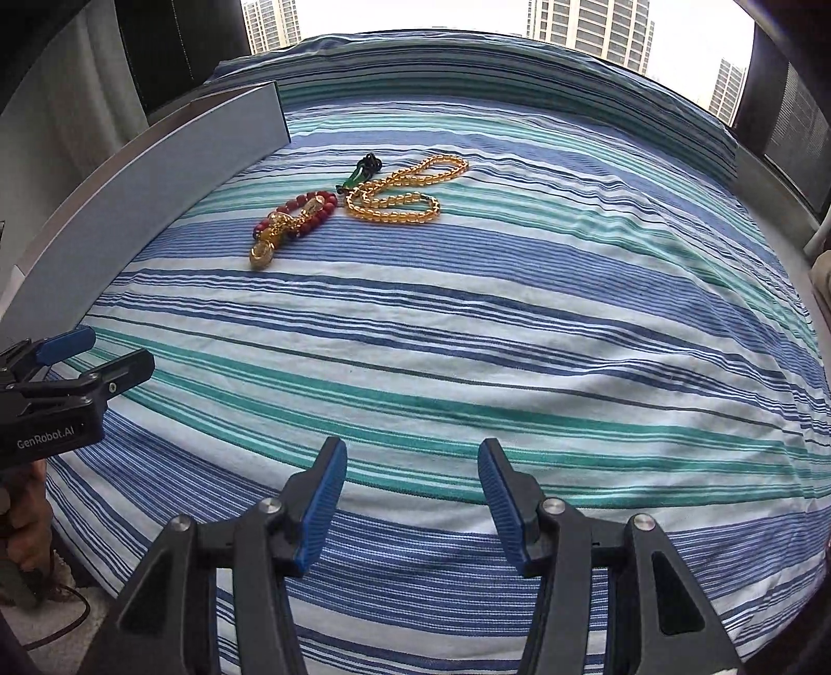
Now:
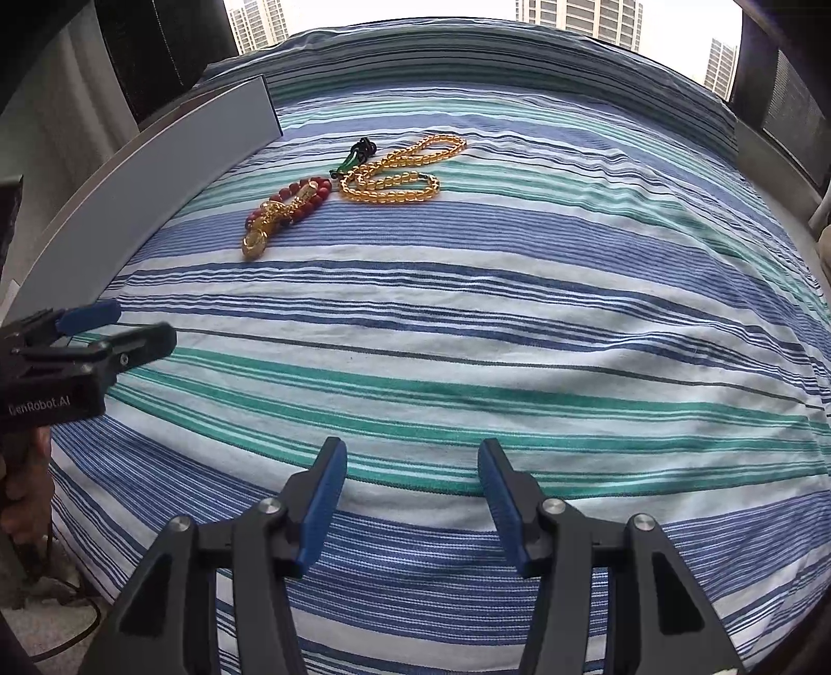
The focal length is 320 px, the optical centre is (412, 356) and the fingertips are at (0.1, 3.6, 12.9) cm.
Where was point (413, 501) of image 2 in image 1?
[402, 503]
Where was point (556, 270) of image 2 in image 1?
[544, 298]
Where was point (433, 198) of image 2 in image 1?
[433, 220]
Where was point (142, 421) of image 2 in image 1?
[147, 418]
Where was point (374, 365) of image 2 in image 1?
[371, 379]
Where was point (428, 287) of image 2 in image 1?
[424, 308]
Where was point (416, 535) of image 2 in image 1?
[403, 533]
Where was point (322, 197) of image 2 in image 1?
[328, 211]
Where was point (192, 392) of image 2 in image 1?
[198, 393]
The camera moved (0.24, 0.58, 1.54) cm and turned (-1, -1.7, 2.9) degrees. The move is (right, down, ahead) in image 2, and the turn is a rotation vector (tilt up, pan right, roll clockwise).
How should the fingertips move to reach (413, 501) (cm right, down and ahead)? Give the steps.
Match in image 1: (402, 503)
Lens distortion: small
Without the rotation = (402, 503) rotated by (1, 1.7, -2.9) degrees = (419, 496)
Disparity in x = 419 - 413 = 6 px, too small to triangulate
Depth ≈ 11.8 cm
Right of the camera ≈ 0.0 cm
Down from the camera ≈ 5.8 cm
Offset = (right, down, depth) - fingertips = (0.0, 5.8, 11.8) - (0.1, 3.6, 12.9) = (-0.1, 2.2, -1.1) cm
Between the fingers? maybe
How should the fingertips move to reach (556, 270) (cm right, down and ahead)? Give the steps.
Match in image 1: (544, 298)
Lens distortion: too large to triangulate
Depth ≈ 16.8 cm
Right of the camera ≈ 8.4 cm
Down from the camera ≈ -5.0 cm
Offset = (right, down, depth) - fingertips = (8.4, -5.0, 16.8) - (0.1, 3.6, 12.9) = (8.3, -8.6, 3.9) cm
Between the fingers? no
